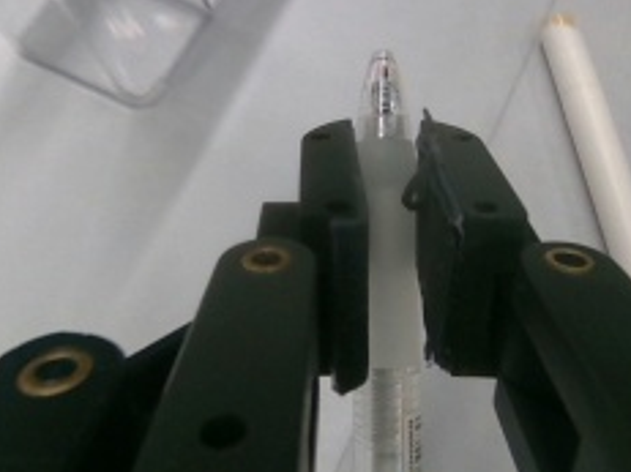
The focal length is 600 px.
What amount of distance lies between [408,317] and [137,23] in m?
0.131

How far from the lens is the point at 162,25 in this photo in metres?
0.191

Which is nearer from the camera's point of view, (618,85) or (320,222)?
(320,222)

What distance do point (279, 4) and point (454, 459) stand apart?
16.1 cm

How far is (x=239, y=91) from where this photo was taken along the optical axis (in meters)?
0.202

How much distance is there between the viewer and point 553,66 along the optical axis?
19.3 centimetres

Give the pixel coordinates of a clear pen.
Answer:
(386, 195)

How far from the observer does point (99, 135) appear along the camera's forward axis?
20.1 cm

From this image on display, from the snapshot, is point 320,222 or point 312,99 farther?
point 312,99

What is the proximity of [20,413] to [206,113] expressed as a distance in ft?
0.503

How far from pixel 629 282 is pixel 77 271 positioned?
16.0cm

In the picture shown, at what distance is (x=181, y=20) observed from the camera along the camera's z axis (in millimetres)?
199

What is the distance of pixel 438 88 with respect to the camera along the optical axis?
196mm

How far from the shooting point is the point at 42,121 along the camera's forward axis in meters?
0.204

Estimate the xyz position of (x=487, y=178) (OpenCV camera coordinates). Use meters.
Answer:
(0.027, -0.009, 0.092)

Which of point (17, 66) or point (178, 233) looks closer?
point (178, 233)

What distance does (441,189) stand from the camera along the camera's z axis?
0.091 meters

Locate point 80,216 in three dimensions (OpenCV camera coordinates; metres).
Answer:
(-0.074, -0.006, 0.192)
